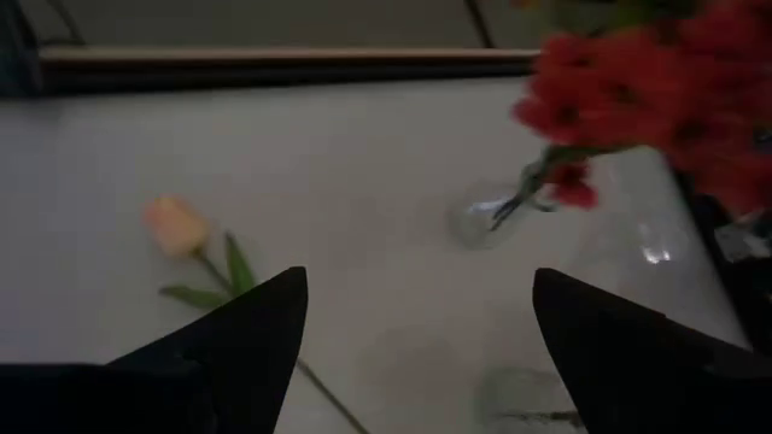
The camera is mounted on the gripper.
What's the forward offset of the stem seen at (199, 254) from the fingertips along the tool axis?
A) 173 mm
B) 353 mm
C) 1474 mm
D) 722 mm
A) 173 mm
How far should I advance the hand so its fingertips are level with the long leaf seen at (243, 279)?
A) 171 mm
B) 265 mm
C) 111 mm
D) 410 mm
A) 171 mm
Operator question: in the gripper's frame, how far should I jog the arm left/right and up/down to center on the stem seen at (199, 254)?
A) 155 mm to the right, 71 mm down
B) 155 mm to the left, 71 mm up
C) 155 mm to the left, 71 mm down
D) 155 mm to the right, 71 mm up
C) 155 mm to the left, 71 mm down
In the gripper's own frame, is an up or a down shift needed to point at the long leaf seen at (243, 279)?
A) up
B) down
B) down
